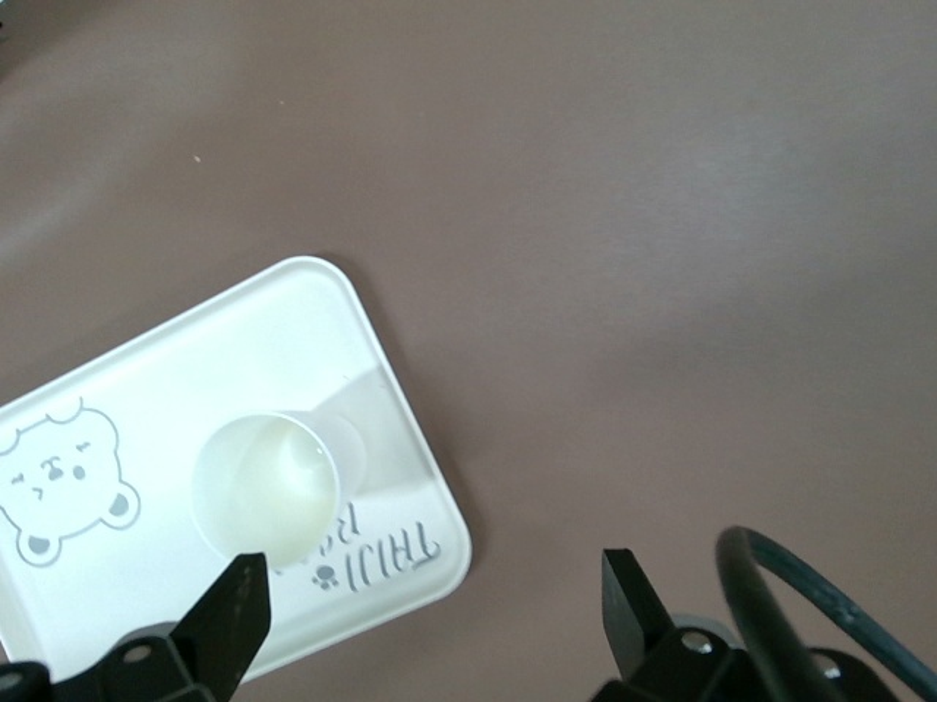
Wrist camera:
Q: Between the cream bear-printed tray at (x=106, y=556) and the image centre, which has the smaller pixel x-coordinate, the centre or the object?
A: The object.
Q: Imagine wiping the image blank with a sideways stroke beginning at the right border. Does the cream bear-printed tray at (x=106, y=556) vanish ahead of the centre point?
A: No.
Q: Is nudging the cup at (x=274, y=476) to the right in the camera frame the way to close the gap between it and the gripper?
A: Yes.
